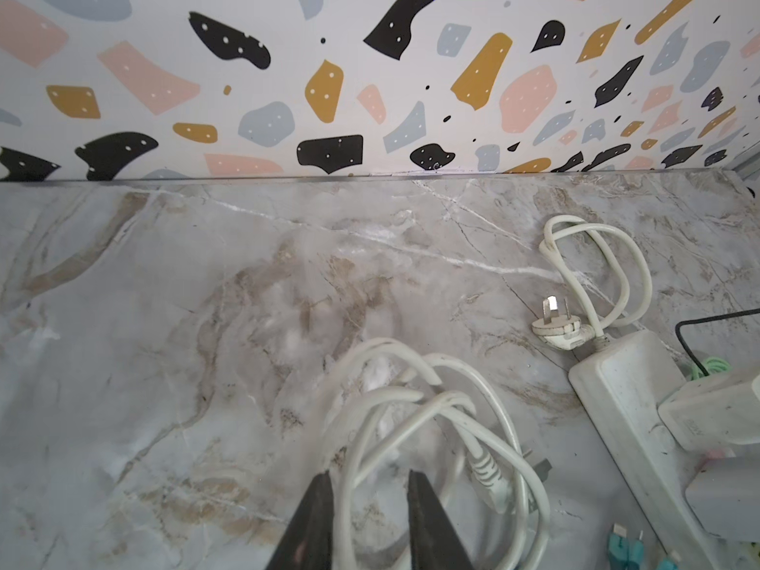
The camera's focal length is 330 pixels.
Q: How far the fingers are from the teal plug at (x=617, y=539)? Don't use digits.
A: Two hundred twenty-four millimetres.
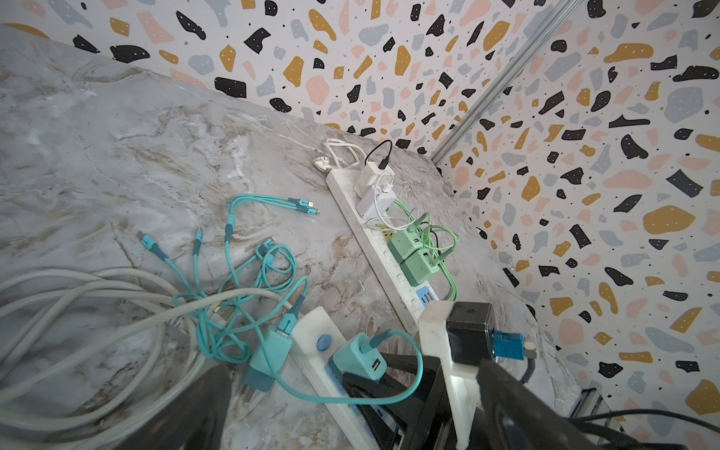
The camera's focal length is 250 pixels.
Q: How far the fingers are from the long power strip at (x=408, y=297)? Don't use digits.
A: Three hundred five millimetres.
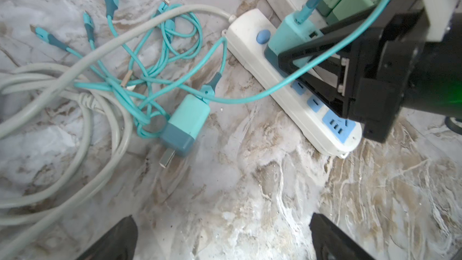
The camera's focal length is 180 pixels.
Q: How far the fingers are from the teal plug at (x=186, y=122)? Don't use digits.
A: Eighty-three millimetres.
